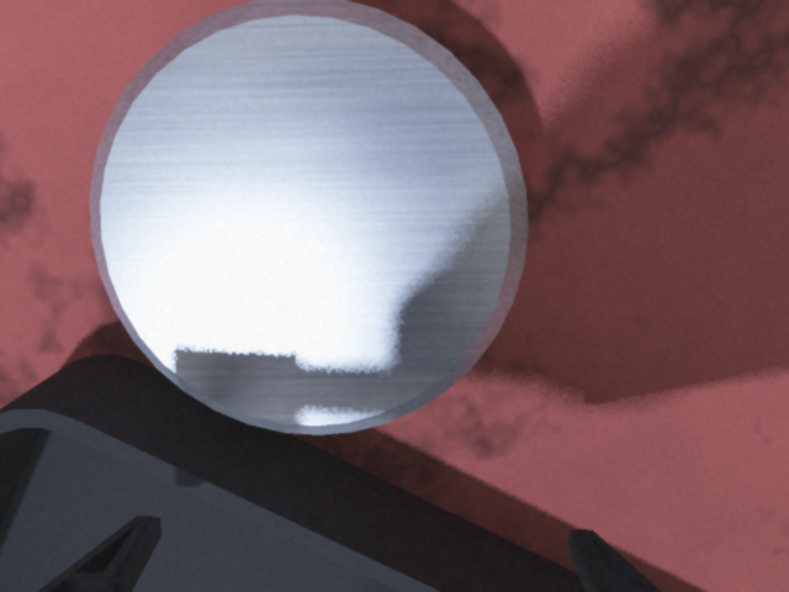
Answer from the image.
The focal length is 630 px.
Which is closest to the gripper fingers — the can or the point at (284,88)? The can
Give me the side offset to the point at (12,397), measured from the fingertips. In meters, please. 0.094 m to the left
Aligning with the point at (270,112). Lateral correction? Vertical correction? In meters, please. 0.017 m to the left, 0.078 m up
vertical offset, wrist-cam image, gripper line to the point at (12,397)
In meters, please. 0.007 m up
How far in front of the tool tip does the point at (12,397) sit along the gripper's axis, ignoring sideways offset? In meters, please. 0.049 m
How much more forward travel do the fingers need to be level with the point at (270,112)? In meters, please. 0.012 m
